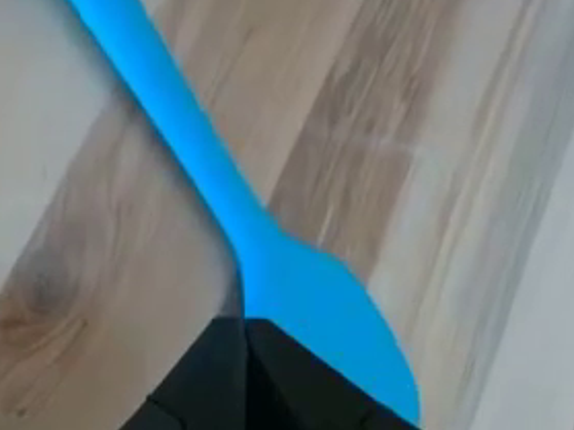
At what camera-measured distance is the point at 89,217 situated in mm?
128

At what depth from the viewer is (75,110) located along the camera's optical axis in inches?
5.01

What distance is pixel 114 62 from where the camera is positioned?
0.432 ft

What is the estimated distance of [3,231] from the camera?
0.386 ft

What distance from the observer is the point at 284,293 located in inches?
6.09

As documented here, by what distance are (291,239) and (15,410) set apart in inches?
2.80

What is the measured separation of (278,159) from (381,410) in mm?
92

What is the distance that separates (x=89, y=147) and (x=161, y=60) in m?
0.024

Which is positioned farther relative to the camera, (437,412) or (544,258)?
(544,258)

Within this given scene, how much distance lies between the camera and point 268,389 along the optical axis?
0.258ft

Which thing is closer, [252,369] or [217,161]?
[252,369]

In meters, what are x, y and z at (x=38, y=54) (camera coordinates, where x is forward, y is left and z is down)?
(0.124, 0.048, -0.031)

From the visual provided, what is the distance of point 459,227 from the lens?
192 mm

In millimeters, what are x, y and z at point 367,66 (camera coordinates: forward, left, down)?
(174, -19, -37)

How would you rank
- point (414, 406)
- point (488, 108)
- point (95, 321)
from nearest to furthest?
point (95, 321) → point (414, 406) → point (488, 108)

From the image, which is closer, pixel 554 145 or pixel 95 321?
pixel 95 321

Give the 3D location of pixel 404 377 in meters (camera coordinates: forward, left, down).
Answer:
(0.177, -0.029, 0.042)

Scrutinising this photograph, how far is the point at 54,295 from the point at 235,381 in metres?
0.060

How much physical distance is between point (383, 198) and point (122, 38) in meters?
0.078

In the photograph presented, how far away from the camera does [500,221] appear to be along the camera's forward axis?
0.202 metres

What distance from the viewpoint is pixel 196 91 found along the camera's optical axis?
0.144 metres

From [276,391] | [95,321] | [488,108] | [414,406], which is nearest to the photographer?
[276,391]

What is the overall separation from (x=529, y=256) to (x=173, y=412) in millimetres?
163
